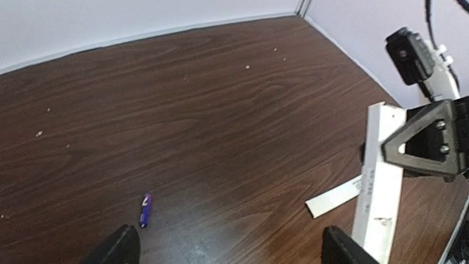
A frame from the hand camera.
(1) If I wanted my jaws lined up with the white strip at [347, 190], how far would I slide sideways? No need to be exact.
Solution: Right by 192 mm.
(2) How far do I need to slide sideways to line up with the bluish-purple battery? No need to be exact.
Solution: Left by 105 mm.
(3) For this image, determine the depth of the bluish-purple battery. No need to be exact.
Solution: ~329 mm.
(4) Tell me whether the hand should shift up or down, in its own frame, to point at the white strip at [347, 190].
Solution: Down.
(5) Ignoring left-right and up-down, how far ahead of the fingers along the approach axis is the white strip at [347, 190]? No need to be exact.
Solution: ~249 mm.
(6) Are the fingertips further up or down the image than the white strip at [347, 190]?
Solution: Down.
